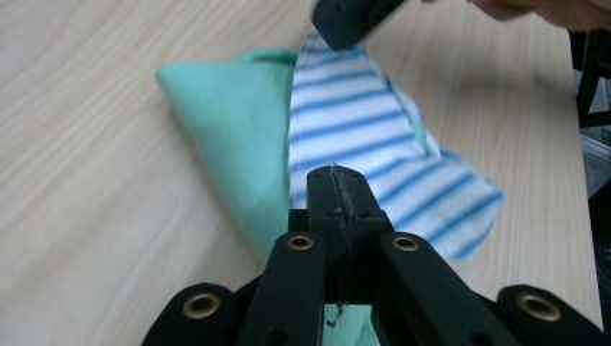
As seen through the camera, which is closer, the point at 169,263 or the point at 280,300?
the point at 280,300

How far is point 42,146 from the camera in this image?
16.0 centimetres

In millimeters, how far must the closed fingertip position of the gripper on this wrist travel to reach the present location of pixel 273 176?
34

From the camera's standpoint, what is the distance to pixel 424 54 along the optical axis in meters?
0.255

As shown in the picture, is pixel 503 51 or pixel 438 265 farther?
pixel 503 51

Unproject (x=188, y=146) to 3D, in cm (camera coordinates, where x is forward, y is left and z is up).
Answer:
(17.5, 6.6, 1.5)

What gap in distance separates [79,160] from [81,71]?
6.4cm

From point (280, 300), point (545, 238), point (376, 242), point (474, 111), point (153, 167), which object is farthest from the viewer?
point (474, 111)

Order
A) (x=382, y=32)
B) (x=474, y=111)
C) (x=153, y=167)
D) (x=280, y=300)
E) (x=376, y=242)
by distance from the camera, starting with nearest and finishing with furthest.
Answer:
(x=280, y=300) < (x=376, y=242) < (x=153, y=167) < (x=474, y=111) < (x=382, y=32)

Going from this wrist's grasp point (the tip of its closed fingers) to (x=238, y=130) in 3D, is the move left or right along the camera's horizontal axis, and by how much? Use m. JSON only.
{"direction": "left", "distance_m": 0.042}

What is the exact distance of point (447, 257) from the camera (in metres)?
0.169

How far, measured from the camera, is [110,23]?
0.210m

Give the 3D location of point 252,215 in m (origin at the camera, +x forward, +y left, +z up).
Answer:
(0.133, 0.022, -0.018)

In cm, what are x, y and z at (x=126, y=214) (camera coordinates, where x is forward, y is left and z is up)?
(15.1, 8.7, -2.0)

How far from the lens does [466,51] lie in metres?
0.266

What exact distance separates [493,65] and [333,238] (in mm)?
263

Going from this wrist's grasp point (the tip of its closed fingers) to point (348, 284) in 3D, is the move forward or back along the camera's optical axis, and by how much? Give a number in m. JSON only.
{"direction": "back", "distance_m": 0.037}

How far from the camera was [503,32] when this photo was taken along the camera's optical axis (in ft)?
0.951

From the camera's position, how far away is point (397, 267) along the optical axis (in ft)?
0.207

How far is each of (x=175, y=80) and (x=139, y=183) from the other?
0.184 ft

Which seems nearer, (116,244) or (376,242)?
(376,242)

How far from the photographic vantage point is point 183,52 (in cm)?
20.9

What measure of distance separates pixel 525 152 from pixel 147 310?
0.251m

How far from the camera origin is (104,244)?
0.143 meters

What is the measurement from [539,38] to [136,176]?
1.194 ft

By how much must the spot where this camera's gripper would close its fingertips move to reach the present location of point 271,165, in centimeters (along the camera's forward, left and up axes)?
(2.7, 2.5, 1.1)

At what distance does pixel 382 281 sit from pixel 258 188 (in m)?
0.076
